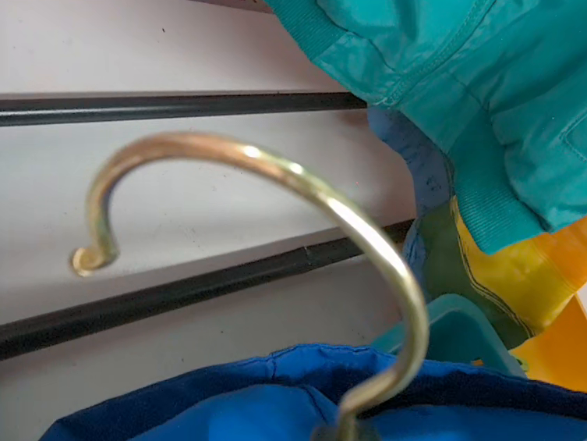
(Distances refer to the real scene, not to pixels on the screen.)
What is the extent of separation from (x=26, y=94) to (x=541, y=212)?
402 millimetres

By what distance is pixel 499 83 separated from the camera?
31.8 cm

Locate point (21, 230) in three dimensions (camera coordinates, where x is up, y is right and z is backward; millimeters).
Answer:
(-4, -191, -391)

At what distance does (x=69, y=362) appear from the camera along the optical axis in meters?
0.365

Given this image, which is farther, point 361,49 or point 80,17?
point 80,17

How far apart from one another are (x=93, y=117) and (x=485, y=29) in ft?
1.030

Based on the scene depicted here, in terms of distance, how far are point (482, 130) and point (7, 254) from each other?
0.330 m

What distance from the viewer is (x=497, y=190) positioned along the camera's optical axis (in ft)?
1.002

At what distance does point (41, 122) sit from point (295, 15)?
229mm

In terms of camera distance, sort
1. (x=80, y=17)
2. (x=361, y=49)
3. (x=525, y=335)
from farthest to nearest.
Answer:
(x=80, y=17)
(x=525, y=335)
(x=361, y=49)

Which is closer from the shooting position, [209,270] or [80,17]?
[209,270]

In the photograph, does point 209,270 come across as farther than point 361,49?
Yes

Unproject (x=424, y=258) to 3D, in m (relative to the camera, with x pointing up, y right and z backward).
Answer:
(-0.030, 0.118, -0.461)

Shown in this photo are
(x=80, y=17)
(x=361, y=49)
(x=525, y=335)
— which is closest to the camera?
(x=361, y=49)

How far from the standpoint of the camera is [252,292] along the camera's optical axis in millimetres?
448

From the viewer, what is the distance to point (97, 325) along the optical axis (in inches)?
14.35

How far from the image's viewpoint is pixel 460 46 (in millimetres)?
313

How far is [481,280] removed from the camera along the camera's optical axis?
40.6 cm

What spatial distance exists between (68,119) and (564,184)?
367mm

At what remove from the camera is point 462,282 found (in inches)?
16.58

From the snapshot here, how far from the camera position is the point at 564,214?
28.6 centimetres

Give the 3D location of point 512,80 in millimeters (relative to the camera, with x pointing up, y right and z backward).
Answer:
(83, 139, -312)

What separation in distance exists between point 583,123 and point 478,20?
8.6 centimetres
